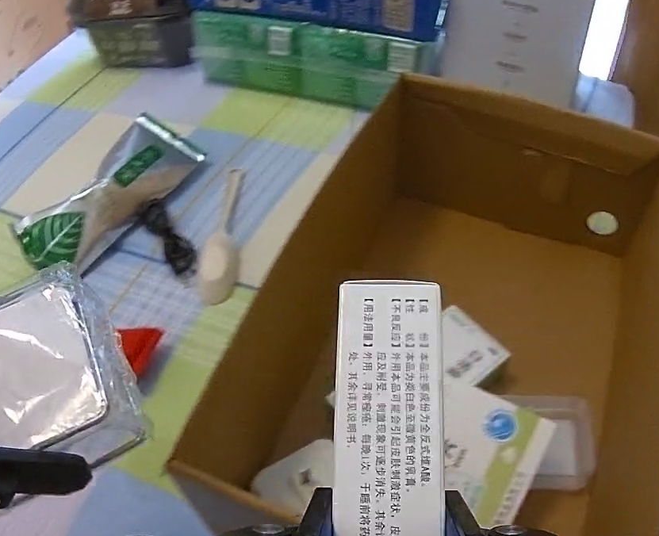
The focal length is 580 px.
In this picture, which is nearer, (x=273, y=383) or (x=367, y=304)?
(x=367, y=304)

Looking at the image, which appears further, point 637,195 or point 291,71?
point 291,71

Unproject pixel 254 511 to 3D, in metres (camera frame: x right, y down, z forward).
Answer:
(-0.034, 0.108, 0.248)

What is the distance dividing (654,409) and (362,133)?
0.771 ft

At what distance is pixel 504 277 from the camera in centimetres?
43.1

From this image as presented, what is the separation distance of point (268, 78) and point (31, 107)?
0.30 m

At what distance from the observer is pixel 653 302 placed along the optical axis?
0.33 m

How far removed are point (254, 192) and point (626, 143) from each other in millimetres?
303

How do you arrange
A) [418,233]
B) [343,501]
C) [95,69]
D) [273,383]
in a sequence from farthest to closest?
[95,69] → [418,233] → [273,383] → [343,501]

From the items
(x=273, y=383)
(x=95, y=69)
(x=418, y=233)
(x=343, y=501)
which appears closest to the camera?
(x=343, y=501)

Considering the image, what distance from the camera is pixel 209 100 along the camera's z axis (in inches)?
24.02

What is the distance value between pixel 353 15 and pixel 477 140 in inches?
7.15

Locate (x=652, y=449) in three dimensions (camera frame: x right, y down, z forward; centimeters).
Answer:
(16.4, 8.6, 25.9)

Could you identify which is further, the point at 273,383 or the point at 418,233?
the point at 418,233

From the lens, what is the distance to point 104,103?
24.86 inches

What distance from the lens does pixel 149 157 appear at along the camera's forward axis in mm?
500

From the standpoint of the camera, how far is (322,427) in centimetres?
36.2

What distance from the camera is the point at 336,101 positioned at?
0.58 metres

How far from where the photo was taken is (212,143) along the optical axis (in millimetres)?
559

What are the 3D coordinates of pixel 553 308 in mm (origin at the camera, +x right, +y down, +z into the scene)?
(163, 26, 412)

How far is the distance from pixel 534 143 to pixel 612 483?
0.24 metres

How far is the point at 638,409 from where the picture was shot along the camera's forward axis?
11.80 inches

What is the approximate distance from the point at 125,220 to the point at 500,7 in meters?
0.36
